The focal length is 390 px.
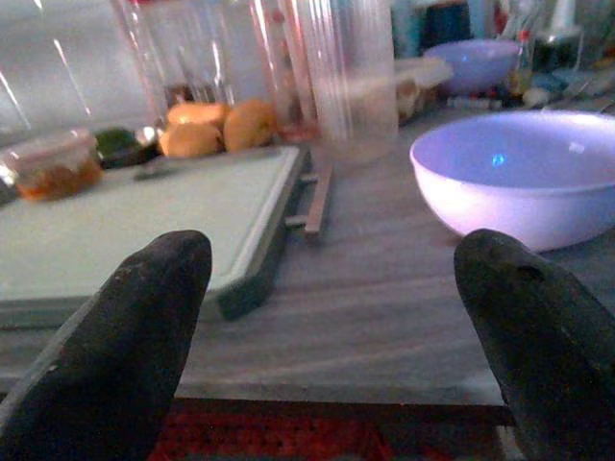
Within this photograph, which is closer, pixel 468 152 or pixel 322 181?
pixel 468 152

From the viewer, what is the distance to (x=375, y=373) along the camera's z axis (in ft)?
0.609

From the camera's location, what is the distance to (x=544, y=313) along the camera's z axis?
66 millimetres

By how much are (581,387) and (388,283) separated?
0.179m

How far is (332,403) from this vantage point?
189 millimetres

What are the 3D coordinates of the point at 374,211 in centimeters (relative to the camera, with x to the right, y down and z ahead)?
(5.1, -1.5, 31.5)

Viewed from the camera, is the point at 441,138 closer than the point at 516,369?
No

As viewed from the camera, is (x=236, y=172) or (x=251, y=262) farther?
(x=236, y=172)

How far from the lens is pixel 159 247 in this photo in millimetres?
81

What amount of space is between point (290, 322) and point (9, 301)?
19.3 cm

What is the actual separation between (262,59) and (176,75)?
0.765 feet

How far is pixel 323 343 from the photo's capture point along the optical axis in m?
0.207

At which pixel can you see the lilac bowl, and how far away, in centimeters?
[525,173], 27.5 centimeters

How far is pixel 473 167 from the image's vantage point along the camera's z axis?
28.3 cm

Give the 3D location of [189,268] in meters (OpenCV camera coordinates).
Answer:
(-0.027, 0.008, 0.086)

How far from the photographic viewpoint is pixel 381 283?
0.779 feet

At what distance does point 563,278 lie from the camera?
72 millimetres

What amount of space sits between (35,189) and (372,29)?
0.391 metres
